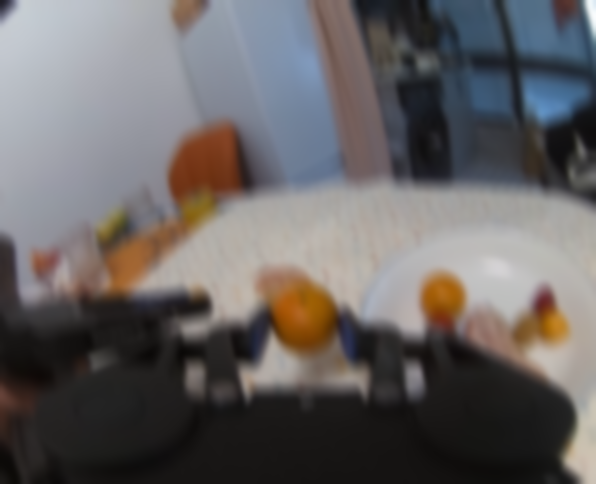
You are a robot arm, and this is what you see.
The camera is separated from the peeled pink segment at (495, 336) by 6.3 inches.
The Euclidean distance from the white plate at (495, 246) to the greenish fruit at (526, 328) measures 3.8 inches.
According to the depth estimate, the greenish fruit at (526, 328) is 6.0 inches from the camera.
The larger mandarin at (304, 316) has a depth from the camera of 4.9 inches.
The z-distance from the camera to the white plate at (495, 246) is 8.8 inches.
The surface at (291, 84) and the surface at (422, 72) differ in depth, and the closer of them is the surface at (291, 84).
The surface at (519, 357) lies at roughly 5.6 inches from the camera.
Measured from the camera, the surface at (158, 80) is 40.9 inches away.
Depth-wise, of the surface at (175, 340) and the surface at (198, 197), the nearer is the surface at (175, 340).
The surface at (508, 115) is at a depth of 71.4 inches.
